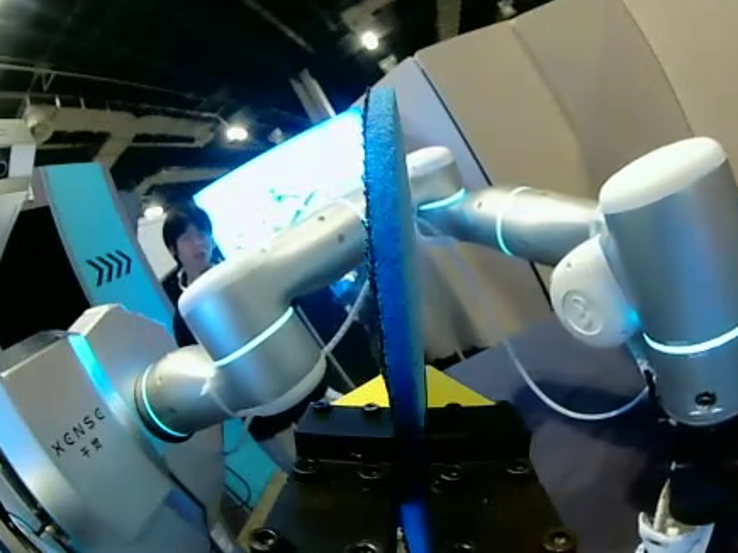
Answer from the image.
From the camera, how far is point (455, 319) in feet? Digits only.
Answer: 7.5
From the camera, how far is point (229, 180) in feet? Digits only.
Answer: 5.7
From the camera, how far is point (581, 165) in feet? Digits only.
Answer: 5.7
